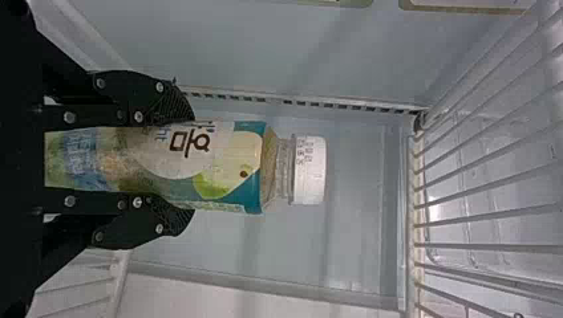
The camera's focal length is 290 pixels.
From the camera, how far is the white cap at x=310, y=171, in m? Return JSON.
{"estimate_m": 0.141}

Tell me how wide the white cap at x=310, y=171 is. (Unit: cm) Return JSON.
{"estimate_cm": 1.5}

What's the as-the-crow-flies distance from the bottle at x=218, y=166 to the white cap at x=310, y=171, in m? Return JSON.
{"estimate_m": 0.045}

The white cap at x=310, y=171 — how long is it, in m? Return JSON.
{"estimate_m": 0.034}

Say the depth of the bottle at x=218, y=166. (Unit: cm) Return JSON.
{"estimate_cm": 14.0}

